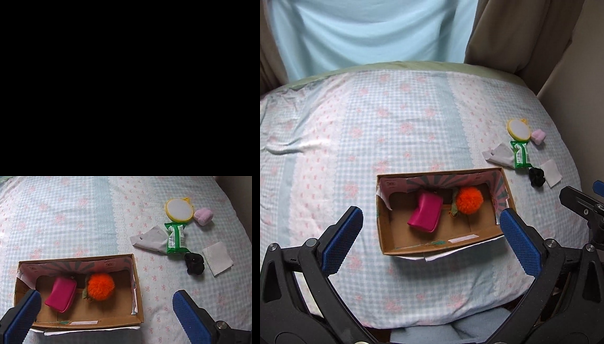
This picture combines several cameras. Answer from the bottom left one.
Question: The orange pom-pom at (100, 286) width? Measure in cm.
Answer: 7.4 cm

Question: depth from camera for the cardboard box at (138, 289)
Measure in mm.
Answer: Estimated at 338 mm.

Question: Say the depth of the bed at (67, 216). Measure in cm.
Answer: 56.3 cm from the camera.

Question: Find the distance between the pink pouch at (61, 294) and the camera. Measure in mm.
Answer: I'd say 396 mm.

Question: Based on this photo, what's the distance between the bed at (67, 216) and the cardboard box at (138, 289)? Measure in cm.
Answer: approx 37.9 cm

